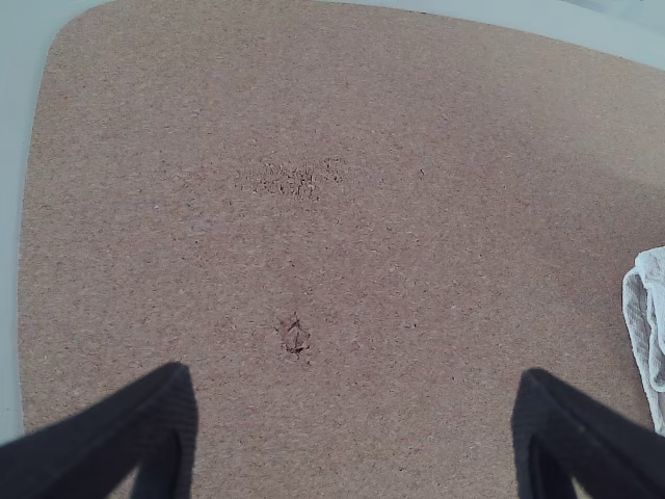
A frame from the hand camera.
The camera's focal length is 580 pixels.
I'd like to know which is nearer the camera: the towel @ (649, 296) or the surface at (292, 276).
surface at (292, 276)
For this photo, is the surface at (301, 325) or the surface at (632, 344) closer to the camera?
surface at (301, 325)
What's the range from the camera to the surface at (145, 263), in cm? Round it.
22
Tell me whether the surface at (324, 71) is closer to the camera than the surface at (540, 83). Write 1 for yes and 0 for no.
1
Depth reading at the surface at (186, 390), in cm? Round it.
9
